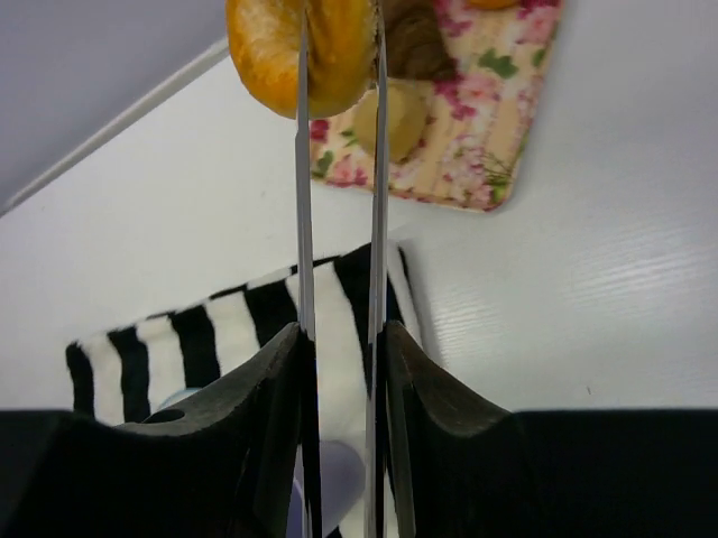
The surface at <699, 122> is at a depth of 0.30 m.
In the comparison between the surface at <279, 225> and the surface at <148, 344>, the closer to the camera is the surface at <279, 225>.
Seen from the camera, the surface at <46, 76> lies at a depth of 0.56 m.
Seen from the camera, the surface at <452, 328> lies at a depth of 0.37 m.
